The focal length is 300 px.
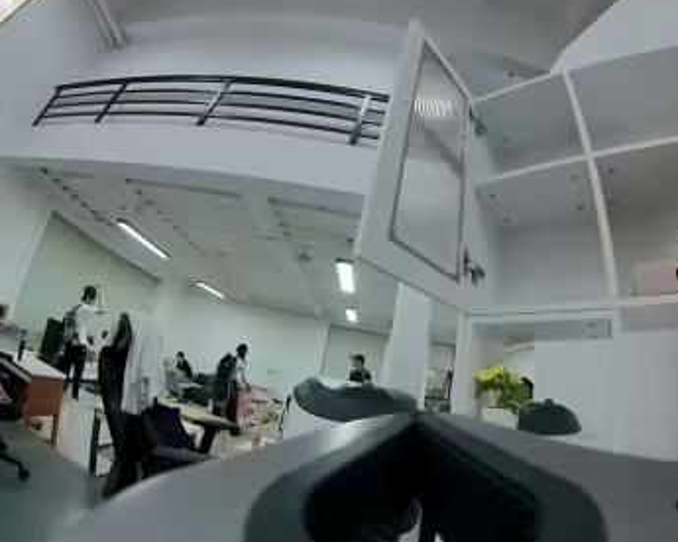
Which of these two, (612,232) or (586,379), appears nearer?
(612,232)

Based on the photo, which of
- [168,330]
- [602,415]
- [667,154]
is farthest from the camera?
[168,330]

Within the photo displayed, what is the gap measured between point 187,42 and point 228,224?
2.66 metres

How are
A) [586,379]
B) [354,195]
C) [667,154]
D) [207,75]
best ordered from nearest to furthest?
[667,154] < [586,379] < [354,195] < [207,75]

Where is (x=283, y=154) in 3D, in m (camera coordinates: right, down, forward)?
(-0.464, -0.934, 2.353)

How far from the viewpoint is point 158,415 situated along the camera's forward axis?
1192 millimetres

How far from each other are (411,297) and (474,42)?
11.304 ft

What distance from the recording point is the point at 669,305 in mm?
282

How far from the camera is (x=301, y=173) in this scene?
228.9cm

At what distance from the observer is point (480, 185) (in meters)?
0.64

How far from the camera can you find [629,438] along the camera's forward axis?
28.45 inches

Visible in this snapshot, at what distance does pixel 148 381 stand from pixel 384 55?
3.87m

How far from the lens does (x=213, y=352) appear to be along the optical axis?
5869 mm

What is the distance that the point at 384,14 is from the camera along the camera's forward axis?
3139mm

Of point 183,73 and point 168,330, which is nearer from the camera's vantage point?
point 183,73

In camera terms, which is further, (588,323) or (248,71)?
(248,71)

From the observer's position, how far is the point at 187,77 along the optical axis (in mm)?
3038

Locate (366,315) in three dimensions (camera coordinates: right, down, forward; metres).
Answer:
(0.489, 0.815, 5.428)

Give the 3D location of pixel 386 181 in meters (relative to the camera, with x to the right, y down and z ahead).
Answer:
(0.068, -0.136, 0.434)

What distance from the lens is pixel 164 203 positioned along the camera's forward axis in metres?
3.65

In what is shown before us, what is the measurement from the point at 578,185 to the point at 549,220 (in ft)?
0.54

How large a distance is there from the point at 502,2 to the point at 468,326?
4813 millimetres

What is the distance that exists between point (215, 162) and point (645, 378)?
10.168 feet
